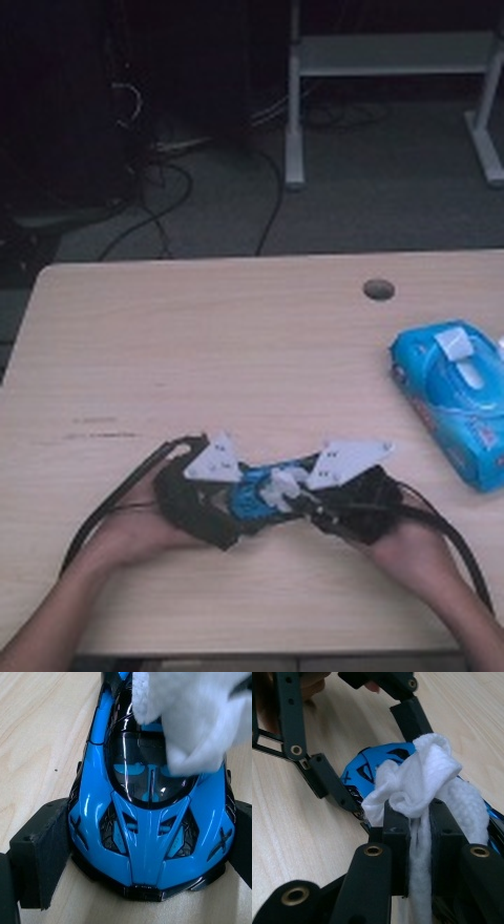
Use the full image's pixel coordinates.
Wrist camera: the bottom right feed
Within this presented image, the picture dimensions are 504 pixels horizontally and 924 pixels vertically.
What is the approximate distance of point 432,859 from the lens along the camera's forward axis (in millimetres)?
76

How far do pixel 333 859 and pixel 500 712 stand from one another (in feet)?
0.680

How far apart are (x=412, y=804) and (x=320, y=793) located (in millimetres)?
66

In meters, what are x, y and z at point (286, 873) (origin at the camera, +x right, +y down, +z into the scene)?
(-0.052, 0.042, 0.131)

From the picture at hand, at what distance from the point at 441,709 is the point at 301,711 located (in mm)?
146

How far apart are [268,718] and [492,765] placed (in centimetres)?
16.2

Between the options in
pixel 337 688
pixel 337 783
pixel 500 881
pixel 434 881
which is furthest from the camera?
pixel 337 688

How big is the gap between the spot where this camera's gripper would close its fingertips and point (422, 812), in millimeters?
29

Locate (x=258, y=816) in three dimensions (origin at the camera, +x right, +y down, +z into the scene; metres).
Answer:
(-0.075, 0.012, 0.148)

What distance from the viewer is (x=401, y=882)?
2.96 inches

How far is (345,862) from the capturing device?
0.135m

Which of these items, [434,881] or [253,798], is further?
[253,798]

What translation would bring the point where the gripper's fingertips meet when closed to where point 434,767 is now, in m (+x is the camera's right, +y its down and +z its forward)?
(0.006, -0.019, -0.029)

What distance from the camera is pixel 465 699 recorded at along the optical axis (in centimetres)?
22.5

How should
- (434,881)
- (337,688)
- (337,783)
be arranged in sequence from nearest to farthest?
(434,881) → (337,783) → (337,688)

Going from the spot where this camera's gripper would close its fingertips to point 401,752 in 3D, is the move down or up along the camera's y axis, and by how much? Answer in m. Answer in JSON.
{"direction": "up", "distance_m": 0.040}

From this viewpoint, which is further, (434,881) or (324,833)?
(324,833)

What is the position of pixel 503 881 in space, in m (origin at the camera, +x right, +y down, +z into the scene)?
(0.031, 0.020, 0.054)

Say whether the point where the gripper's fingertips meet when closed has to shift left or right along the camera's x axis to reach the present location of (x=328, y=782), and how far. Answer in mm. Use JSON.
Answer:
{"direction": "left", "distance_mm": 42}

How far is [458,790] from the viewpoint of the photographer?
0.093 metres

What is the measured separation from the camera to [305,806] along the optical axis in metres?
0.153

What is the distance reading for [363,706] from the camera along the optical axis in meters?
0.210

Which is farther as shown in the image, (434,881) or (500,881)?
(434,881)

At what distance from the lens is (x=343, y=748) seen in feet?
0.598

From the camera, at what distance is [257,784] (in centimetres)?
16.0

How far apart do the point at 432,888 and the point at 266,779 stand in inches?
5.40

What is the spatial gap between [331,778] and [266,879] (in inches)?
2.62
